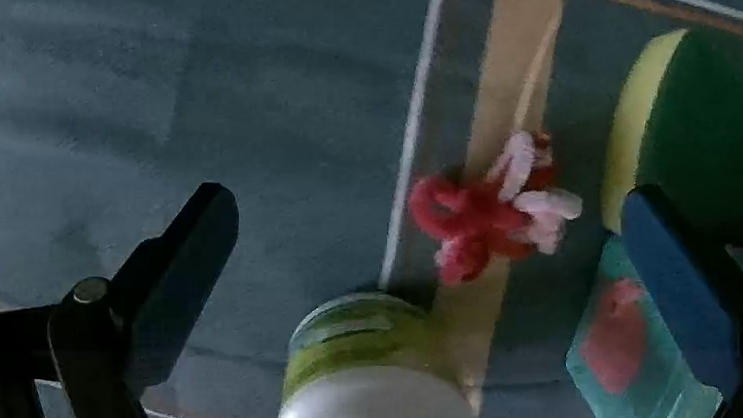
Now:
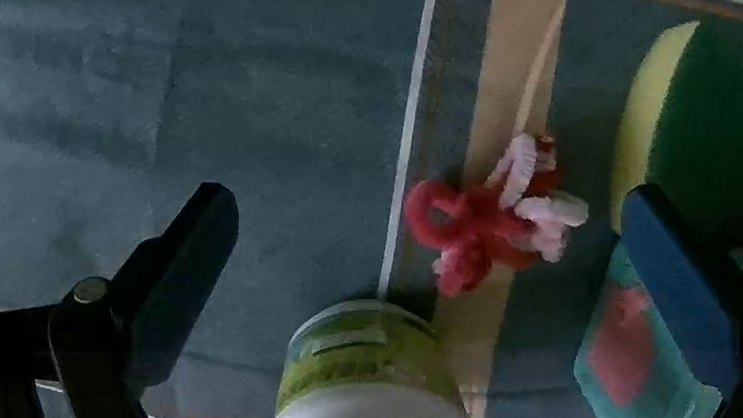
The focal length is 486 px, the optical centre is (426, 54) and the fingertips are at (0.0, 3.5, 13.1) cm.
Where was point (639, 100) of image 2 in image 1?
[630, 103]
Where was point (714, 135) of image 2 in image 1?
[701, 136]
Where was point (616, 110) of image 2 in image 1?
[608, 112]
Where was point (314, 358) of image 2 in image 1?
[321, 345]
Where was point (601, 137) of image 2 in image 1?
[596, 139]
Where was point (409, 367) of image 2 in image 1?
[414, 352]
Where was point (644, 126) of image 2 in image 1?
[634, 127]
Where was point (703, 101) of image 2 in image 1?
[692, 106]
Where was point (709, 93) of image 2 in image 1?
[698, 99]
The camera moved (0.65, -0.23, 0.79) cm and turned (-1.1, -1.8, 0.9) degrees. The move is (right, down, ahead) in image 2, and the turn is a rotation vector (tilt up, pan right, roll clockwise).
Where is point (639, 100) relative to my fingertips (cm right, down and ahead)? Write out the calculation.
Same point in image 1: (630, 103)
Lens distortion: too large to triangulate
Depth by eye ≈ 15.6 cm
Right of the camera ≈ 7.4 cm
Down from the camera ≈ 1.6 cm
From the fingertips = (right, down, depth) - fingertips = (7.4, 1.6, 15.6) - (0.0, 3.5, 13.1) = (7.4, -1.9, 2.5) cm
Between the fingers? no
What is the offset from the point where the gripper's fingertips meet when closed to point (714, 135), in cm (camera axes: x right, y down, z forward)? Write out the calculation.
Same point in image 1: (701, 136)
Lens distortion: large, but it has little effect on this depth
Corrected for the turn = (701, 136) rotated by (1.1, 1.8, -0.9) degrees = (722, 123)
Shift in y = 123 - 135 = -12 px
Pixels from centre = 123 - 54 = 69 px
Depth = (focal length * move down - pixels from centre * move ahead) / shift = (486 * (-0.23) - 69 * 0.79) / (-12) = (-111.78 - 54.51) / (-12) = -166.29 / (-12) = 13.9 cm
Right of the camera ≈ 9.6 cm
Down from the camera ≈ 2.7 cm
From the fingertips = (right, down, depth) - fingertips = (9.6, 2.7, 13.9) - (0.0, 3.5, 13.1) = (9.6, -0.8, 0.8) cm
Between the fingers? no
